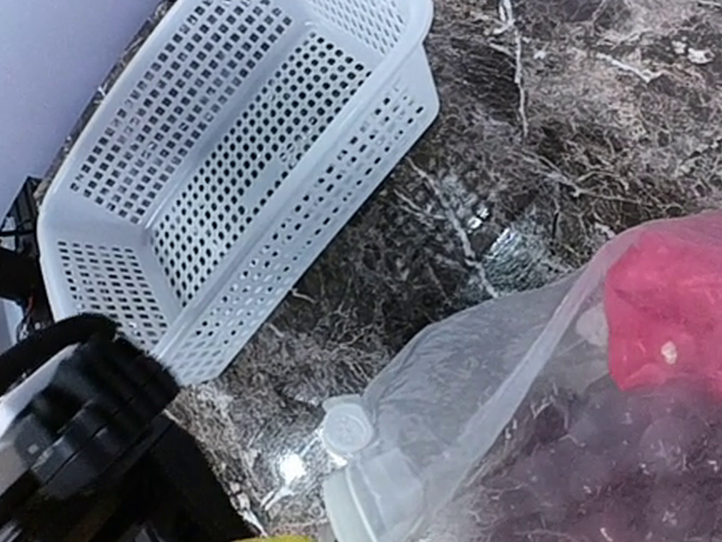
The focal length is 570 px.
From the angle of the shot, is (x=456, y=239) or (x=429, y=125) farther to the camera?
(x=429, y=125)

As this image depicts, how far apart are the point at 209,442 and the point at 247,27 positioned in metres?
0.356

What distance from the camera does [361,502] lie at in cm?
8.9

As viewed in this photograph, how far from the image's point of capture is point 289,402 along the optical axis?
395 millimetres

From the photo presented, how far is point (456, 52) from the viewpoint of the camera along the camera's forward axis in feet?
1.299

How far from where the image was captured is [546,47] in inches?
14.00

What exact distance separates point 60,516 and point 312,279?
0.895 feet

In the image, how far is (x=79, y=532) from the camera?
159 mm

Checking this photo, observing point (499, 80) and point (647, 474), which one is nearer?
point (647, 474)

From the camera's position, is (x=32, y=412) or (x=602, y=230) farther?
(x=602, y=230)

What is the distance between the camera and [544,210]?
33.0 cm

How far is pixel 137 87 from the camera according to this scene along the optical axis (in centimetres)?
46.0

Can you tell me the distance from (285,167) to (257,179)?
0.099ft

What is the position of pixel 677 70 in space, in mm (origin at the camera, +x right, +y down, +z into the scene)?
(196, -122, 300)

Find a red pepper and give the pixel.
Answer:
(707, 297)

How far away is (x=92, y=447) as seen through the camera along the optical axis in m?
0.112

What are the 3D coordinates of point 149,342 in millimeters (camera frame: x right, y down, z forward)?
(-168, 58, 432)

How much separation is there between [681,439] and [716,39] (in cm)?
24.8
